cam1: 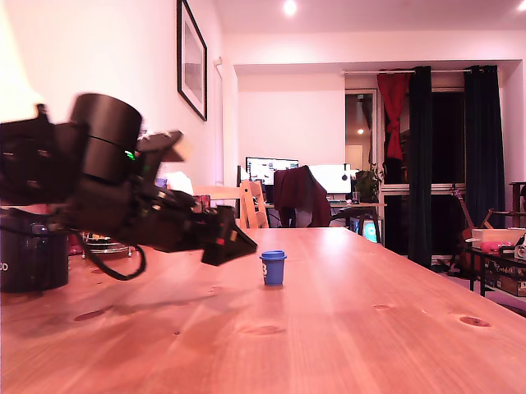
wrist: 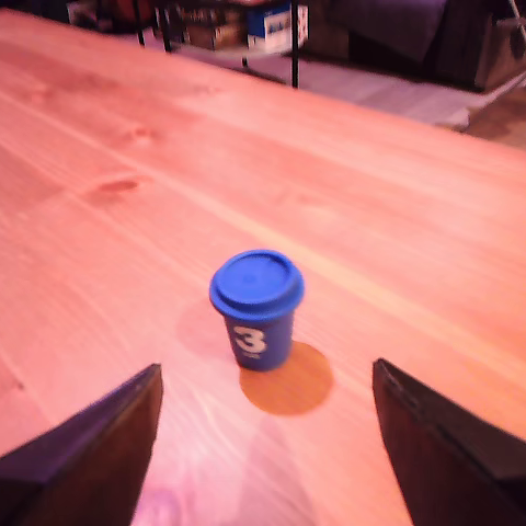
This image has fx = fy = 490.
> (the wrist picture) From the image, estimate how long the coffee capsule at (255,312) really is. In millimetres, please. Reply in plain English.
At full length, the coffee capsule at (255,312) measures close to 48mm.
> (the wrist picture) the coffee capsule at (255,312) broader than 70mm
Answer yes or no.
no
